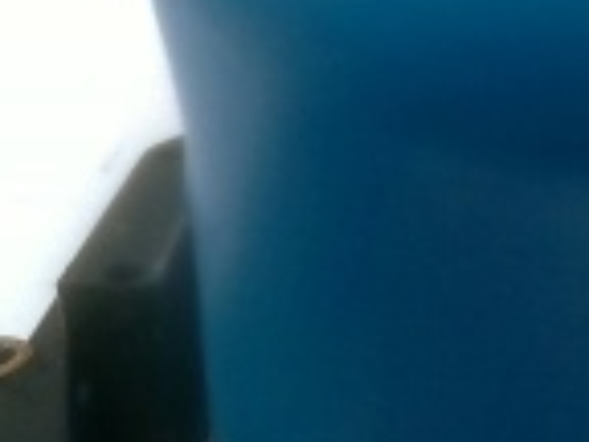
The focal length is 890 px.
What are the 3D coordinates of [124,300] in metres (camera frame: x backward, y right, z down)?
(-0.074, -0.014, 0.006)

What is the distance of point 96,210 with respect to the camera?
263 millimetres

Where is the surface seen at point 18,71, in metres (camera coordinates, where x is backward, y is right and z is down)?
(-0.321, -0.097, -0.053)

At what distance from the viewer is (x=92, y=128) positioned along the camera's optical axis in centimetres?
29.5

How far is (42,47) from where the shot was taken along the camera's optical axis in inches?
13.18

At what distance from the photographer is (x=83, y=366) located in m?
0.076

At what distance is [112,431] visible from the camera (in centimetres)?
7.8

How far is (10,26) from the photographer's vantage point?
1.130ft

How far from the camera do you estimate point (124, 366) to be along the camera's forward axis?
0.250ft

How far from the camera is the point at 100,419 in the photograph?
0.255 ft

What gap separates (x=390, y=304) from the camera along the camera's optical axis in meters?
0.054

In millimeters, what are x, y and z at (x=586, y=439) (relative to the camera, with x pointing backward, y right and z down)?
(-58, 19, 14)
